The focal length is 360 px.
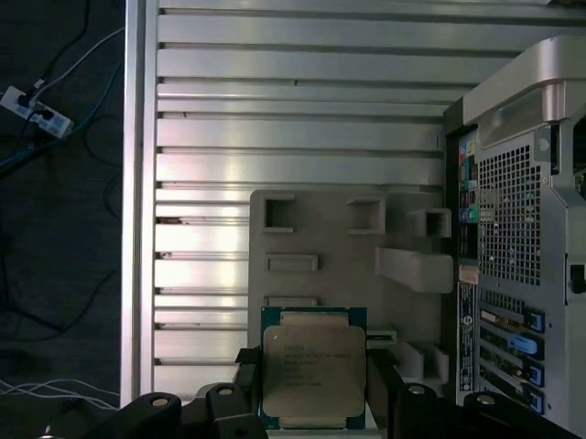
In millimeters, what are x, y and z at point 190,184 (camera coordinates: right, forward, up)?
(-115, 409, 45)

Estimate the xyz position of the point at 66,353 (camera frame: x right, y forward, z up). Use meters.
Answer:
(-0.763, 1.206, -0.437)

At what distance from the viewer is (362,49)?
414mm

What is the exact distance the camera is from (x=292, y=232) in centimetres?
40.2

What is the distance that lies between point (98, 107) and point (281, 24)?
1.043 meters

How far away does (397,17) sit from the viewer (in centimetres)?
41.5

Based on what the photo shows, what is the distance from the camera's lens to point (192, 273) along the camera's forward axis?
1.330ft

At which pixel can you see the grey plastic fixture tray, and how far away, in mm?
(320, 230), 403 mm

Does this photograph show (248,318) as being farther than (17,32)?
No

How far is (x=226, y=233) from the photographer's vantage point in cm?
40.6

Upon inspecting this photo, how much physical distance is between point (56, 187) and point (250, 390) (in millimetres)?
1348

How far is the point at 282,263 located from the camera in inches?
15.36

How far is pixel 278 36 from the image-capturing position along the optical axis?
41.1 centimetres

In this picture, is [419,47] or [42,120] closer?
[419,47]

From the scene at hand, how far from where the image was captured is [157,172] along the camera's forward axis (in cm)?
40.5

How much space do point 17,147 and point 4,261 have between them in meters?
0.381

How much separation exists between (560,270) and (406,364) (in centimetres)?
19.7

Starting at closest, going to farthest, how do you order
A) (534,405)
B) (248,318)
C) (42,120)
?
(534,405)
(248,318)
(42,120)
